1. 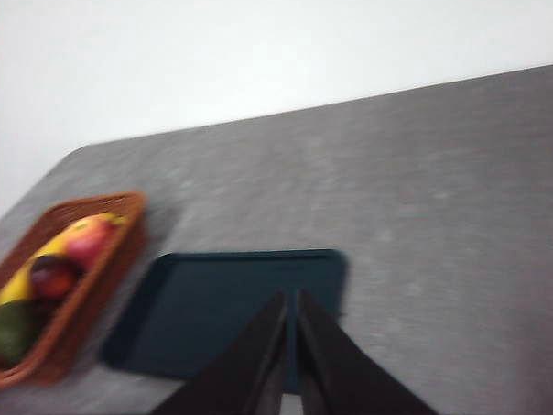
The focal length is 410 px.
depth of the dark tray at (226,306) 45.9cm
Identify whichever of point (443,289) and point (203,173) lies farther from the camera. point (203,173)
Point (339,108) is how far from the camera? 72.9cm
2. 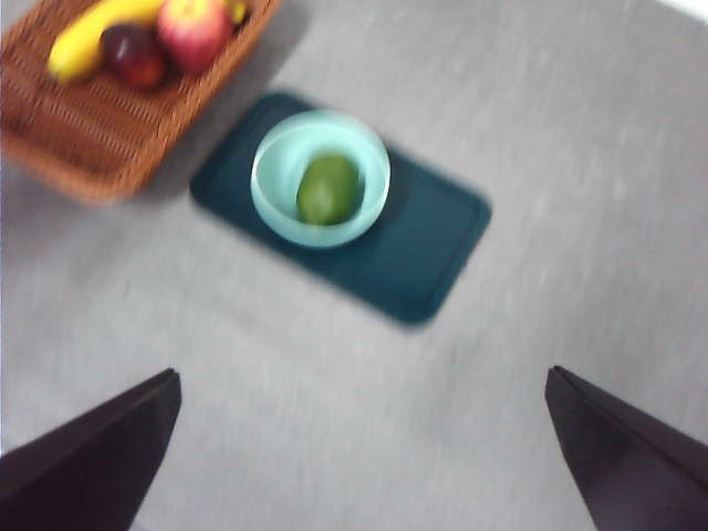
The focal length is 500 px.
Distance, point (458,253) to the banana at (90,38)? 40.0cm
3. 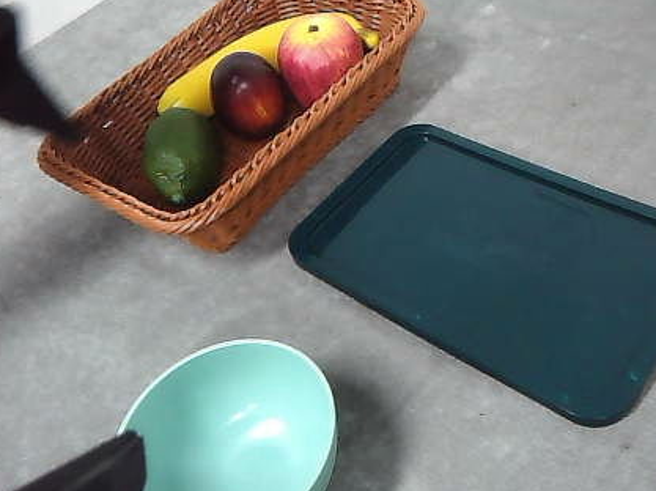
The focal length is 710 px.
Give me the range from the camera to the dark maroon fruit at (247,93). 56.3cm
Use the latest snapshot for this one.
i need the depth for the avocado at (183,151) 52.7cm
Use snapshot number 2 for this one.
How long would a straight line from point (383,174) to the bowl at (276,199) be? 9.9cm
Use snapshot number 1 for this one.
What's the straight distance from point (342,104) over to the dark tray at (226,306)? 43.7cm
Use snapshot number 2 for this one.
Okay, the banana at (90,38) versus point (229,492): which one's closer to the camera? point (229,492)
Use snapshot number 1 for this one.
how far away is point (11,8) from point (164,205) 52.8cm
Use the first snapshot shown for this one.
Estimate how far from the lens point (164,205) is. 67.2cm
